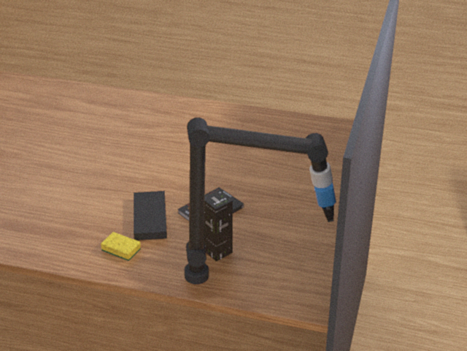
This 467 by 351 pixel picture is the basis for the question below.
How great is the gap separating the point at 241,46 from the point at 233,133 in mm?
3243

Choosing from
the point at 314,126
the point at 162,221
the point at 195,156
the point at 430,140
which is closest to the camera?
the point at 195,156

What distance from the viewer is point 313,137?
90.82 inches

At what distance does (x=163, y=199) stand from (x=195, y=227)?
1.369 feet

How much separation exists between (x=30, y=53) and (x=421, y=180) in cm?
255.9

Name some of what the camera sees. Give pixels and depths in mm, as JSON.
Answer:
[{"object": "sponge", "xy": [120, 246], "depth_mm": 2631}]

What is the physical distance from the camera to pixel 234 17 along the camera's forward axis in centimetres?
577.6

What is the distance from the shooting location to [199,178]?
2332 millimetres

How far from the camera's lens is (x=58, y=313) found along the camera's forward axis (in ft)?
11.522

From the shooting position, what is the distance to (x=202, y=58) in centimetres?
530.4

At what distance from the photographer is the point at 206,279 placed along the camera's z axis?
254.2 cm

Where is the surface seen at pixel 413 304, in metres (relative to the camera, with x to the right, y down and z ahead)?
(0.739, 0.529, 3.555)

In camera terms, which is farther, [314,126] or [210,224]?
[314,126]

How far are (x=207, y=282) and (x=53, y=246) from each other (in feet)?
1.662

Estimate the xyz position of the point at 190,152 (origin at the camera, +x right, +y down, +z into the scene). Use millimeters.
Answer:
(-113, -61, 2294)

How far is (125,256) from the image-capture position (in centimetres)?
261.5

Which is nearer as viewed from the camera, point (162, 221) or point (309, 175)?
point (162, 221)

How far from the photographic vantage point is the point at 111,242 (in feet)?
8.686
